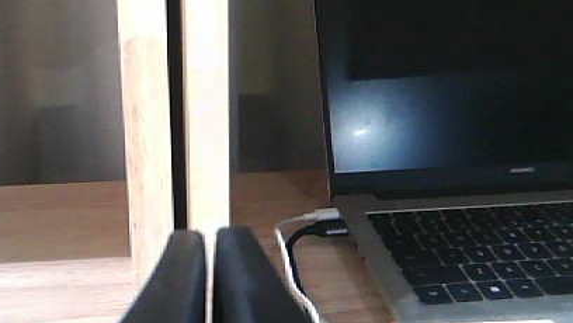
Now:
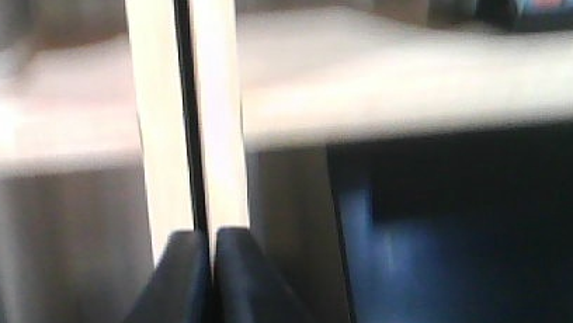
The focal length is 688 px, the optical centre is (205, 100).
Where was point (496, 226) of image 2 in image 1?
[485, 36]
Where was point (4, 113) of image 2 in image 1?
out of view
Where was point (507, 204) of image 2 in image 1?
[499, 13]
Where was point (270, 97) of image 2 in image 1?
out of view
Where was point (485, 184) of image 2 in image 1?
out of view
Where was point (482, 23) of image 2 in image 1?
out of view
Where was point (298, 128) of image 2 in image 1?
out of view
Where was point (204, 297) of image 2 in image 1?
on the gripper
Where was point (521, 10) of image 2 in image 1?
out of view
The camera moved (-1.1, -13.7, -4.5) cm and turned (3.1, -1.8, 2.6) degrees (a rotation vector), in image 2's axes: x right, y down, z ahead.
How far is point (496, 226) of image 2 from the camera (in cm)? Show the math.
In image 1: (485, 36)
Lens distortion: small
Without the rotation = (485, 36) rotated by (-3.1, 1.8, -2.6) degrees = (507, 60)
Disparity in y = 60 - 226 = -166 px
Pixels from centre = 60 - 100 = -40 px
Depth = (focal length * move down - pixels from centre * move ahead) / disparity = (688 * (-13.7) - (-40) * (-4.5)) / (-166) = (-9425.6 - 180) / (-166) = -9605.6 / (-166) = 57.9 cm
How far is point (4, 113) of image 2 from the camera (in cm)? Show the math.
In image 1: out of view, so can't triangulate
Depth ~ 28.6 cm
